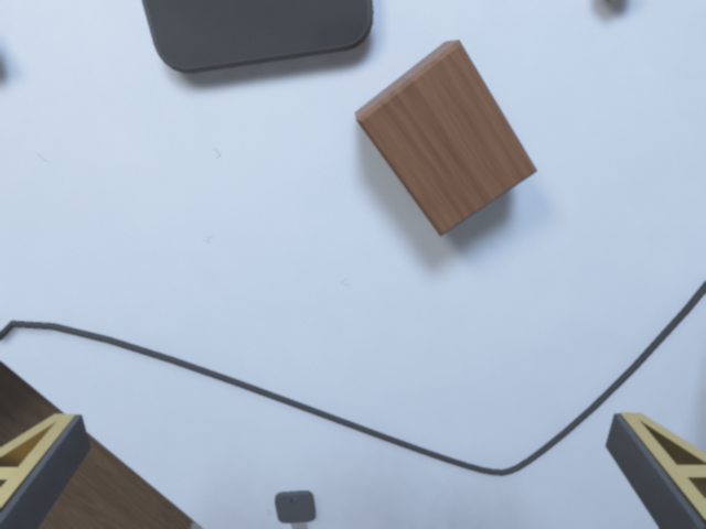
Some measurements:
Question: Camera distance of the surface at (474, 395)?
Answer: Approximately 235 millimetres.

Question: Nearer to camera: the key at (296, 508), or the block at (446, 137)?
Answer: The block.

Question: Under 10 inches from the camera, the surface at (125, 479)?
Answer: No.

